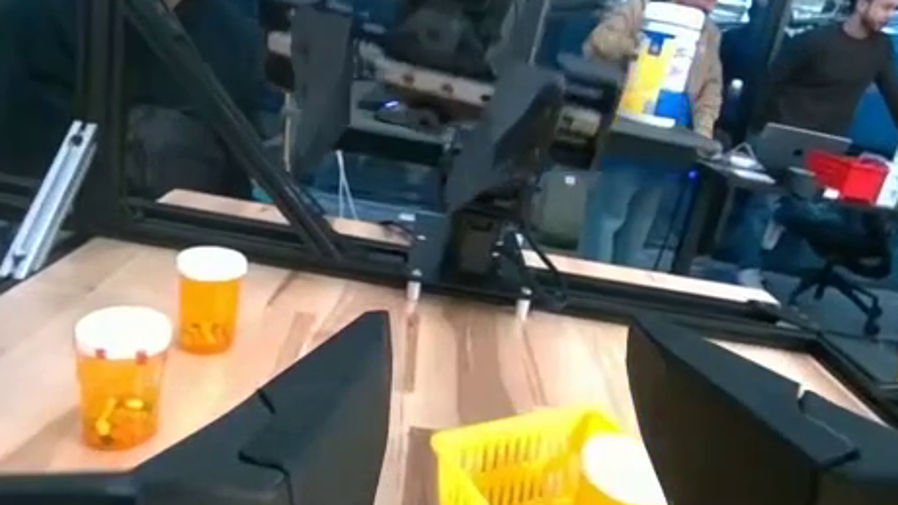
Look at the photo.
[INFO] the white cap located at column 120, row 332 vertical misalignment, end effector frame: Down 11.3 cm.
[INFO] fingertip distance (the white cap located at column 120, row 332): 29.4 cm.
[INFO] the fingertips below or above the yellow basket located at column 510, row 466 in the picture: Above.
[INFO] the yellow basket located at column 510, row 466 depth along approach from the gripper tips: 17.5 cm.
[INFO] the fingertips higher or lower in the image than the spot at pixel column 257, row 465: Higher.
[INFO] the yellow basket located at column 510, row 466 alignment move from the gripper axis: Right 1.7 cm, then down 18.3 cm.
